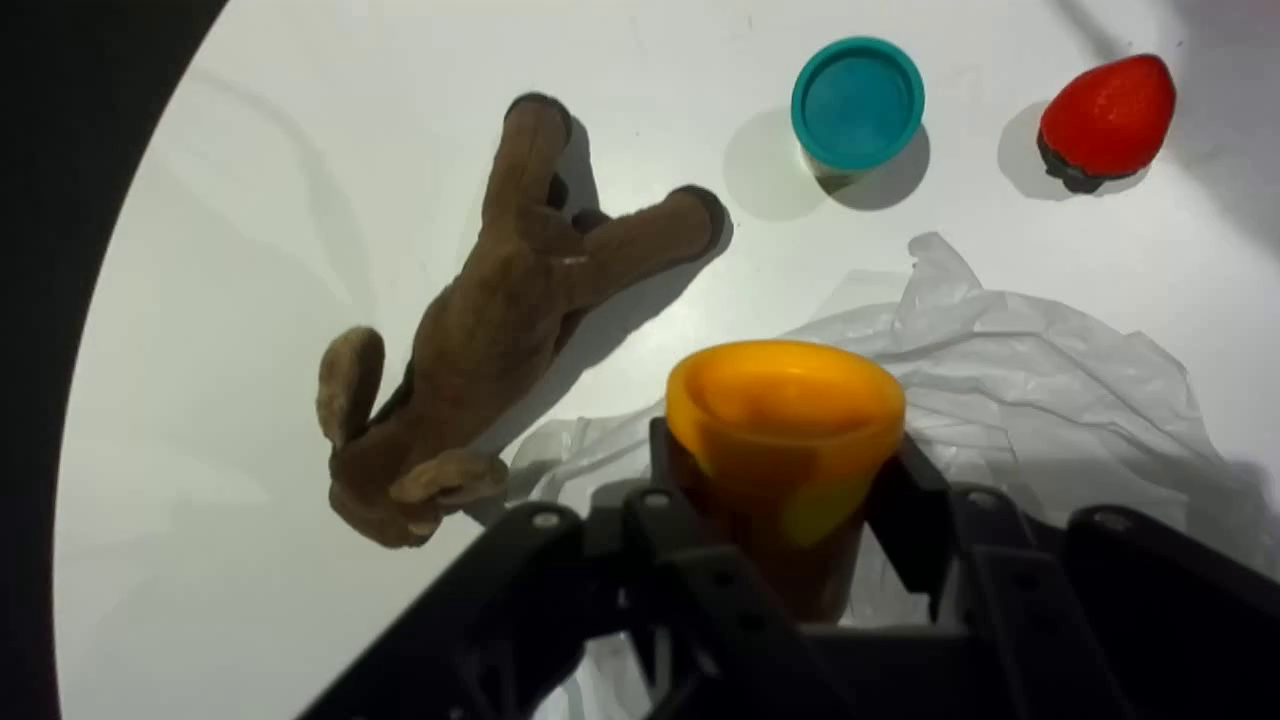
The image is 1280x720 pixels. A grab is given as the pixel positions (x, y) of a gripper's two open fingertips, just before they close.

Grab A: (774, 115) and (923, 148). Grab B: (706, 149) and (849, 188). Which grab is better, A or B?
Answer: A

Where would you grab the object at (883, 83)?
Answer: [[768, 104], [932, 150]]

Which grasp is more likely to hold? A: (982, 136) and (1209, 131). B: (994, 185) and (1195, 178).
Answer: A

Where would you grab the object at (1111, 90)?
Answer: [[1047, 70], [1144, 196]]

